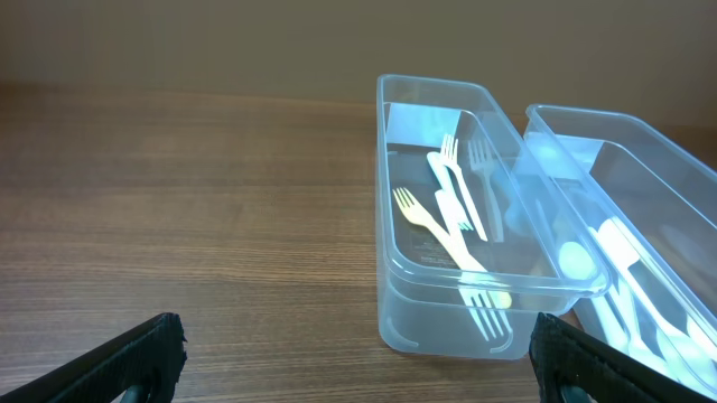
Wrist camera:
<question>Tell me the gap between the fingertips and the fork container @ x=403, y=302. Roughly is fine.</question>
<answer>5 in</answer>
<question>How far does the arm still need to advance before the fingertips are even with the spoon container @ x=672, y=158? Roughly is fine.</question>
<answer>10 in</answer>
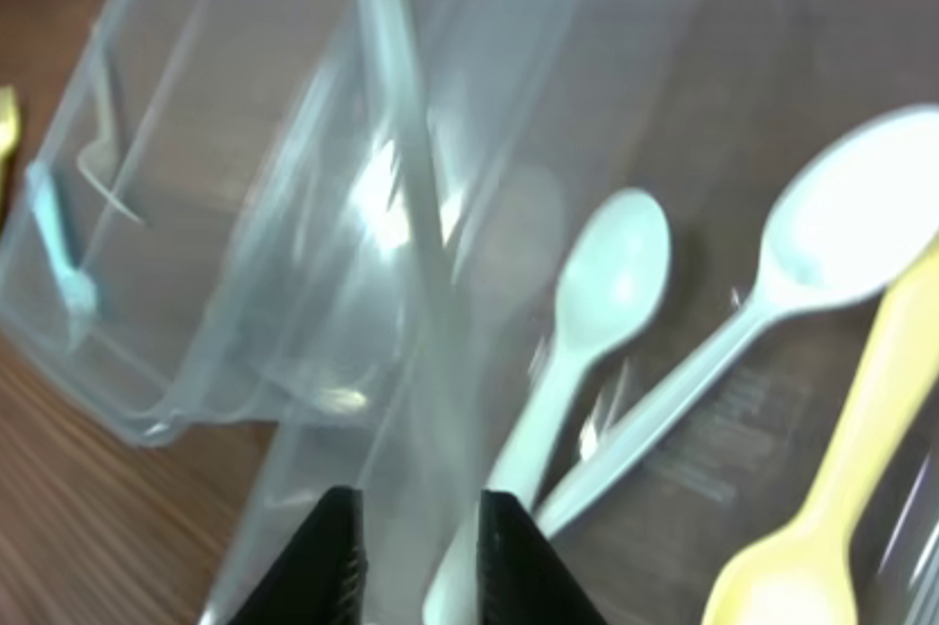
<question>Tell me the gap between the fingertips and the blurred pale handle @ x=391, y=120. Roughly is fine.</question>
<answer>10 in</answer>
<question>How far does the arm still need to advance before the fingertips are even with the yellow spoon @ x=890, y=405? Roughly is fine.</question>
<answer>3 in</answer>
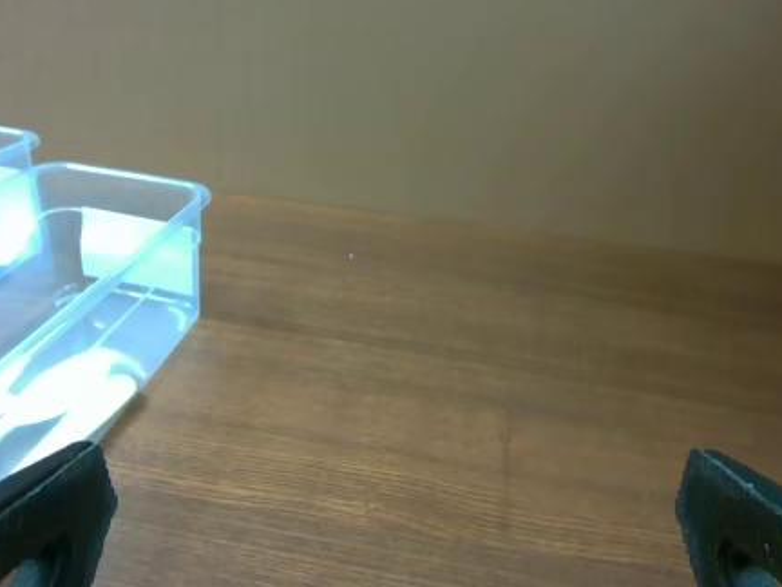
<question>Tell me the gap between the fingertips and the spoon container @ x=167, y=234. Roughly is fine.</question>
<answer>11 in</answer>
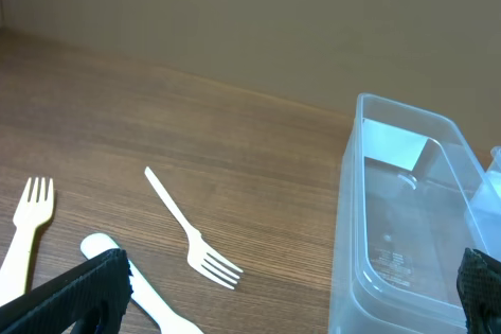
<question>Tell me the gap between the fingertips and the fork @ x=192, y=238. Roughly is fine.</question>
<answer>9 in</answer>
